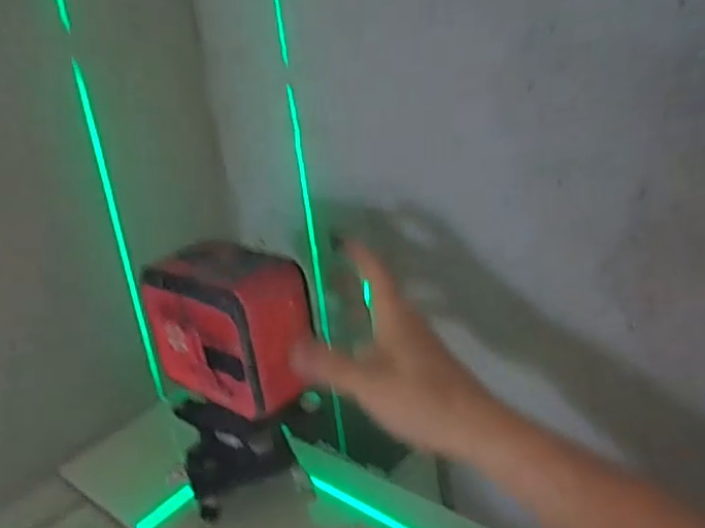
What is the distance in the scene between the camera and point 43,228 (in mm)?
511

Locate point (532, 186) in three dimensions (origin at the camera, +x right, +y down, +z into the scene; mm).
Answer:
(126, -55, 409)

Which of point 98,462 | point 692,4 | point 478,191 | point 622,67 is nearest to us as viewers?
point 692,4

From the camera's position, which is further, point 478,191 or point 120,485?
point 120,485

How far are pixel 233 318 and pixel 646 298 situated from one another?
0.267 metres

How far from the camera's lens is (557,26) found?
0.361m

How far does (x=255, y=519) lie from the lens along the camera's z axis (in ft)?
1.561

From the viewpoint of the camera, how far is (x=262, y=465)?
0.463 meters

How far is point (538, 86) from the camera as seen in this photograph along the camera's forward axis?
1.254ft

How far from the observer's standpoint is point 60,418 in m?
0.532

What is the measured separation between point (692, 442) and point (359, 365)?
237 mm

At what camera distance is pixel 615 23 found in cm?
33.8

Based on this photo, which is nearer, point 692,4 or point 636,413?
point 692,4

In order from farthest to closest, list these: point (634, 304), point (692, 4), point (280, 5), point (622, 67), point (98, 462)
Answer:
point (98, 462), point (280, 5), point (634, 304), point (622, 67), point (692, 4)

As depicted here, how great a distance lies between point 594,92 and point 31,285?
46.9cm

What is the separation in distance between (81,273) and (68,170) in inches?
3.70

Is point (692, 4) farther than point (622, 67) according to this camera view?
No

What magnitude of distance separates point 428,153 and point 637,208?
15.7 cm

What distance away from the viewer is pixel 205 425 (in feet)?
1.530

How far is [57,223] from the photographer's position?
519mm

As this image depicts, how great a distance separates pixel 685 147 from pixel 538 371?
0.196 meters

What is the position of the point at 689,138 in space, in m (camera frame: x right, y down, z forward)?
(0.189, -0.070, 0.328)

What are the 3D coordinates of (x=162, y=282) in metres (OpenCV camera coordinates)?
(-0.131, 0.012, 0.402)
